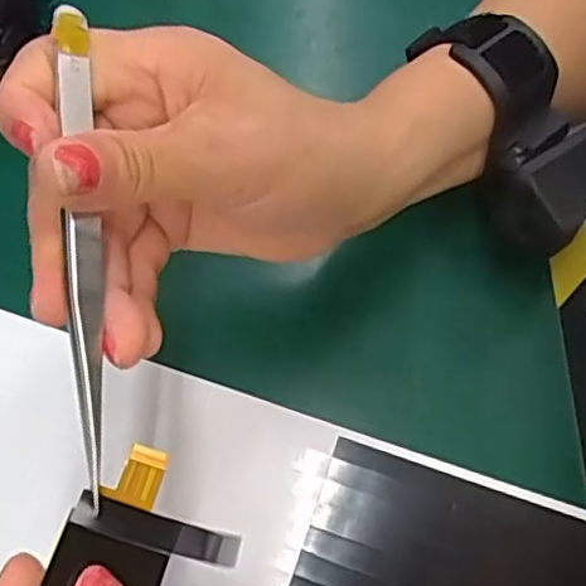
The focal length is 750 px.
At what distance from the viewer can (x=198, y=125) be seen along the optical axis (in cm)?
19.9

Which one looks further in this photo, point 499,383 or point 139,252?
point 499,383

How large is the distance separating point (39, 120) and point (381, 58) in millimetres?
448

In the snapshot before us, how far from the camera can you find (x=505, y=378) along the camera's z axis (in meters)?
0.294

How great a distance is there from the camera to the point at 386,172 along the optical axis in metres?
0.231

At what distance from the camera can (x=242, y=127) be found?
202 millimetres

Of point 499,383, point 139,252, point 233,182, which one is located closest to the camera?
point 233,182

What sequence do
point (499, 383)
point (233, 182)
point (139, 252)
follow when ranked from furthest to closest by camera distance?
point (499, 383), point (139, 252), point (233, 182)

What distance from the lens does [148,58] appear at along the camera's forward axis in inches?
8.09

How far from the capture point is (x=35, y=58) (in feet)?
0.649

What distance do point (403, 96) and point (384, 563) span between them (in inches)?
10.57

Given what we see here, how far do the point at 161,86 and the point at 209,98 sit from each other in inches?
0.56

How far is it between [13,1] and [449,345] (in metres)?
0.250

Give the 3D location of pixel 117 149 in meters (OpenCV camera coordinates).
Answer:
(-0.044, -0.037, 0.191)

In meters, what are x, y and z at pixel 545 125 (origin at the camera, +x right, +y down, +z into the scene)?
(0.097, -0.064, 0.278)

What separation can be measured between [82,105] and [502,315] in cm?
17.8

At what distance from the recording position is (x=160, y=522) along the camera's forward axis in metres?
0.201

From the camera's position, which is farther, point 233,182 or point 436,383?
point 436,383

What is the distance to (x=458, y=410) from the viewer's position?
0.983 feet

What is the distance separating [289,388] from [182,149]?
0.140 metres

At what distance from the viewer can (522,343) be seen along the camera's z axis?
0.957 feet

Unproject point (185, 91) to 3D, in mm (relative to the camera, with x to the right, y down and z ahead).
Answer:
(-30, -56, 207)

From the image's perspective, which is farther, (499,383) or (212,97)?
(499,383)
